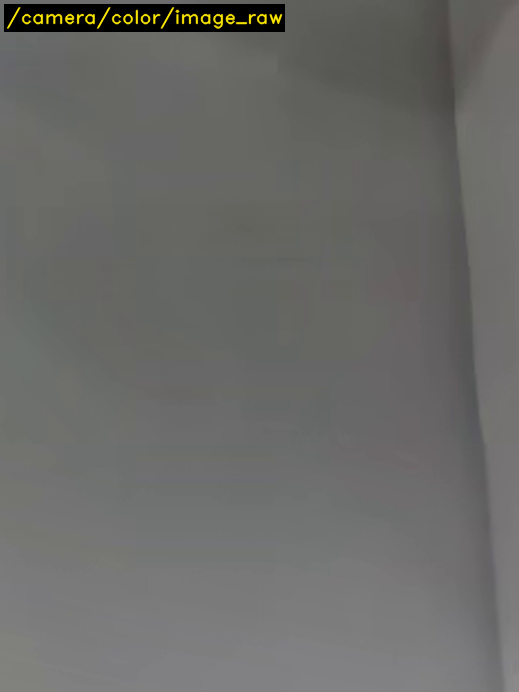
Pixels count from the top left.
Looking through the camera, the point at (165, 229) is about 57.4 centimetres away.
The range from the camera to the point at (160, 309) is 56.2 centimetres.
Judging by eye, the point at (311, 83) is 60.9 centimetres from the camera.
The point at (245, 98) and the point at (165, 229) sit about 7.5 centimetres from each other.
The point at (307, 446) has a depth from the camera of 55.1 centimetres.
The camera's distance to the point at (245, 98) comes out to 60.1 centimetres.
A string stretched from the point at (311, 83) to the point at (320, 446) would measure 17.0 centimetres.
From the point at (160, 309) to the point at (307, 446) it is 8.4 centimetres.
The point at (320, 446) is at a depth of 55.2 centimetres.
